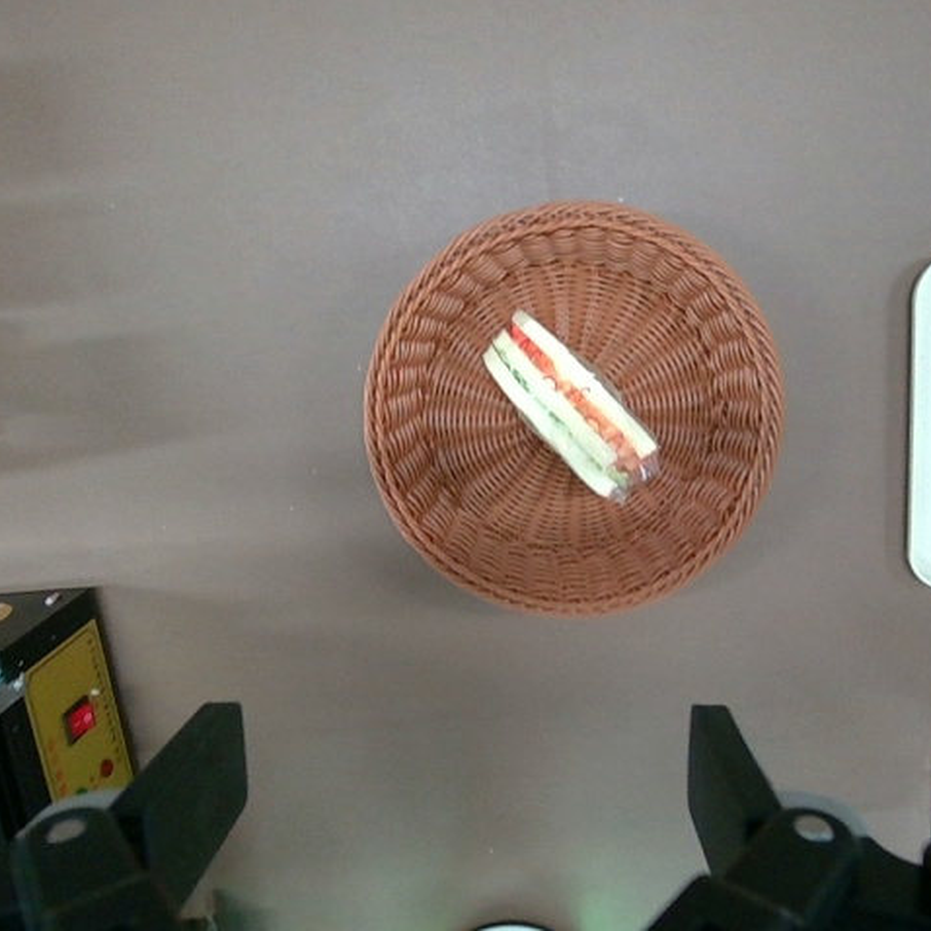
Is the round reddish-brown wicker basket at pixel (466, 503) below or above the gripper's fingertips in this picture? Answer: above
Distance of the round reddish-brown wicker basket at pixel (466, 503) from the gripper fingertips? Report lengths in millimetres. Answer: around 429 mm
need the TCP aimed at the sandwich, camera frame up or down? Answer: up
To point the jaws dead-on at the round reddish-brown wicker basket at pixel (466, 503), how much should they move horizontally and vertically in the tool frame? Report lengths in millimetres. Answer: 34 mm to the left, 42 mm down
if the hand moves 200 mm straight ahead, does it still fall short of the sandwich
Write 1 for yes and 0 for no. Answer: 1
